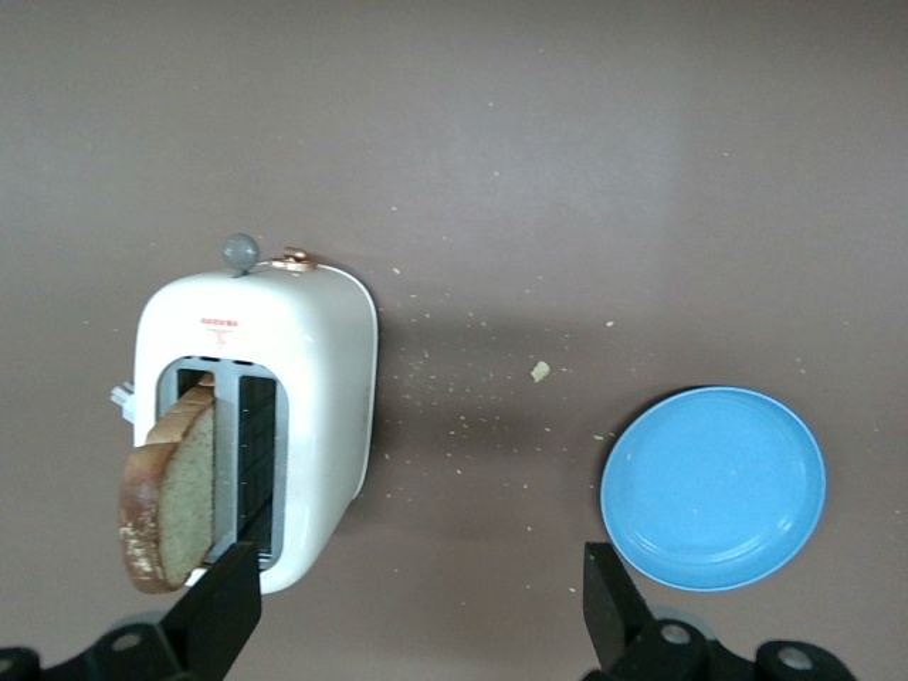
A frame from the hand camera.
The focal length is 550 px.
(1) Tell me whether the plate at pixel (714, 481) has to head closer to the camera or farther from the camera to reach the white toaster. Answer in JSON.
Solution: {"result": "closer"}
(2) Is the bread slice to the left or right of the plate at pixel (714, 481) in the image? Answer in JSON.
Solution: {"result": "left"}
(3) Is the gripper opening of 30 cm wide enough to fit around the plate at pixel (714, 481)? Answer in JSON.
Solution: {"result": true}
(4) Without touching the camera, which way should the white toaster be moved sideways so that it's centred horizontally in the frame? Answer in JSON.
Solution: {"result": "right"}
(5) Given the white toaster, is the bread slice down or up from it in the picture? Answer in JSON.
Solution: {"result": "down"}
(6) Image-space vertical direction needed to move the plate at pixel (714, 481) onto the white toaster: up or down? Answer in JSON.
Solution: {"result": "up"}
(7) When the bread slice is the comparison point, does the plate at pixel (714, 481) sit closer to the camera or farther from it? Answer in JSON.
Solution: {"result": "farther"}
